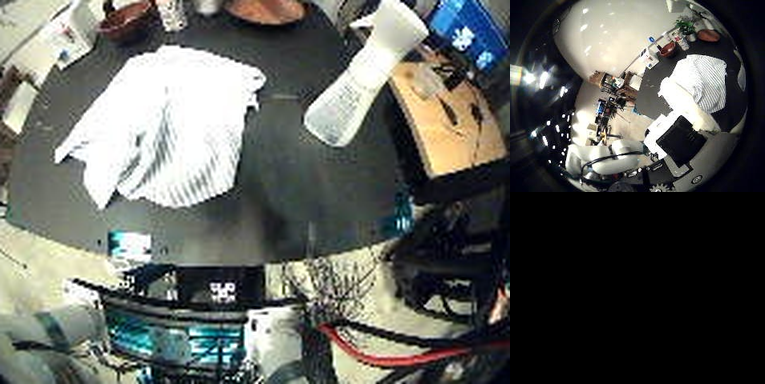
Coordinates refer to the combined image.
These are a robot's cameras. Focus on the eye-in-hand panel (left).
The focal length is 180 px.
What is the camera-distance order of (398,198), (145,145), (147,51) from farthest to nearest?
1. (147,51)
2. (398,198)
3. (145,145)

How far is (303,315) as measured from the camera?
33.9 cm

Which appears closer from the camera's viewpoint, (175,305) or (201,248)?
(201,248)

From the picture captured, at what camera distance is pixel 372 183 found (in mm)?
325

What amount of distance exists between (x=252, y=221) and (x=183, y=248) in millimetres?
121

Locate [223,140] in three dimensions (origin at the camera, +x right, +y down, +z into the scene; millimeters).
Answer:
(-51, -83, 281)

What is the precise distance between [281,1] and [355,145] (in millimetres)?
576

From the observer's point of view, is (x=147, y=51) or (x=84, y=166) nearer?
(x=84, y=166)

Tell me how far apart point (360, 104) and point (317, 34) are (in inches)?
16.69

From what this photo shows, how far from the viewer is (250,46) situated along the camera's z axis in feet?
1.246

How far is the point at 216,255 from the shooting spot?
11.13 inches

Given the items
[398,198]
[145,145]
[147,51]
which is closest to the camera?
[145,145]

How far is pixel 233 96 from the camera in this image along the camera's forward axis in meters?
0.295

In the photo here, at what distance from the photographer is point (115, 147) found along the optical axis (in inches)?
9.48

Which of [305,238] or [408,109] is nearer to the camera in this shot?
[305,238]

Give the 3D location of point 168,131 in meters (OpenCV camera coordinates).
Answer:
(-0.164, -0.111, 0.304)

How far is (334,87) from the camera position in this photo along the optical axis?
226 millimetres

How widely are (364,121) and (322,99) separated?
0.171 meters

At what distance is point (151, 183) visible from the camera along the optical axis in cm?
27.6

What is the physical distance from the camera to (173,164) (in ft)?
0.970

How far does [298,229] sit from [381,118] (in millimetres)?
338

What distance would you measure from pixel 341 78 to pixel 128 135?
348 millimetres

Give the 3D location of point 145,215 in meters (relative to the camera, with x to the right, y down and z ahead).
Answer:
(-0.190, 0.046, 0.285)
